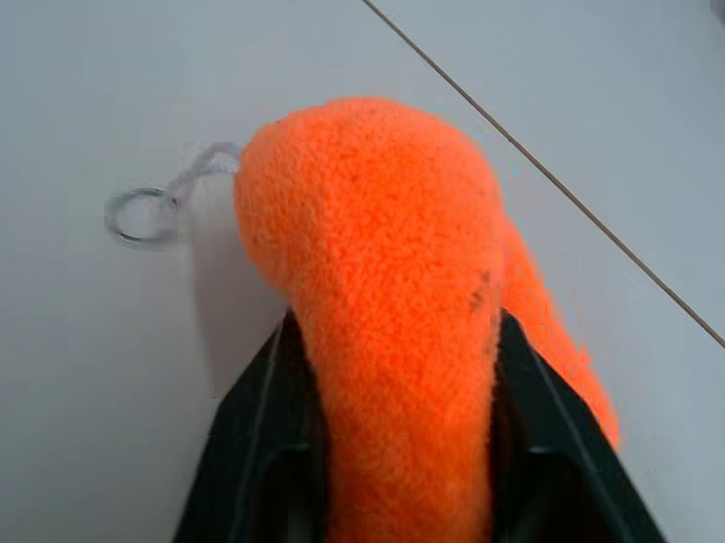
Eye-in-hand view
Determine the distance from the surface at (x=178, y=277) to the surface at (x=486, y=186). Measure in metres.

Roughly 0.080 m.

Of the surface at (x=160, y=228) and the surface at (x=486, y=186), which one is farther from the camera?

The surface at (x=160, y=228).

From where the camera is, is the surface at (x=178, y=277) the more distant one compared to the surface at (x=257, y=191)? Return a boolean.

True

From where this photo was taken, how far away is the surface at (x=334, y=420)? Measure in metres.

Roughly 0.062 m.

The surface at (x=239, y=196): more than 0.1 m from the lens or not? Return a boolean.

False

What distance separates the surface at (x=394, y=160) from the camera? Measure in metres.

Roughly 0.071 m.

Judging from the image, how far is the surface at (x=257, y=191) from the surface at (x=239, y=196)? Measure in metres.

Roughly 0.006 m.

